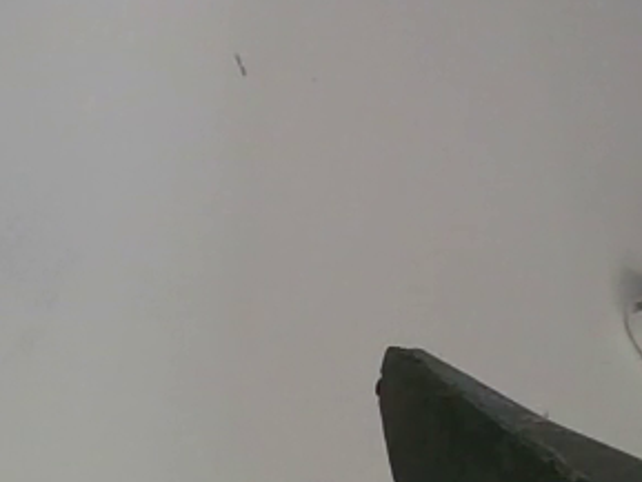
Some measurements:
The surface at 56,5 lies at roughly 45 centimeters from the camera.
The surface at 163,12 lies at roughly 49 centimeters from the camera.
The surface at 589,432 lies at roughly 54 centimeters from the camera.
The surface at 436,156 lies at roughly 56 centimeters from the camera.
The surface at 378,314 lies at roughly 49 centimeters from the camera.
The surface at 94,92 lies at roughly 45 centimeters from the camera.
